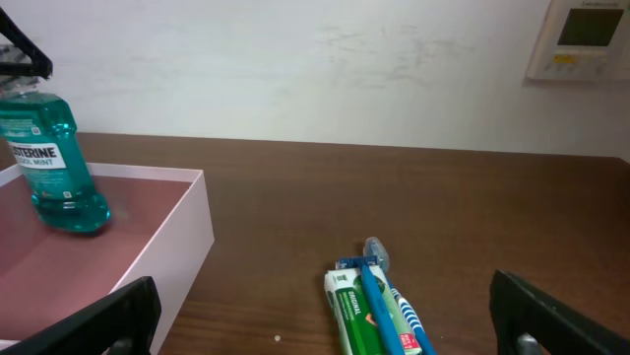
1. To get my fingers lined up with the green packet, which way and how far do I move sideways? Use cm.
Seen from the wrist camera, the green packet is offset from the fingertips by 2.7 centimeters right.
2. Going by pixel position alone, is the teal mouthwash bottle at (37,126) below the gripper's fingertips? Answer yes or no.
No.
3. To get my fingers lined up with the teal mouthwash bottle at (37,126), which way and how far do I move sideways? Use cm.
Seen from the wrist camera, the teal mouthwash bottle at (37,126) is offset from the fingertips by 23.7 centimeters left.
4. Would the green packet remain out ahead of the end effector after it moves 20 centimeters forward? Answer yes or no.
no
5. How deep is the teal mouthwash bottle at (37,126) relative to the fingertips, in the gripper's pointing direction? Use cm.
Ignoring sideways offset, the teal mouthwash bottle at (37,126) is ahead of the fingertips along the gripper's axis by 19.1 centimeters.
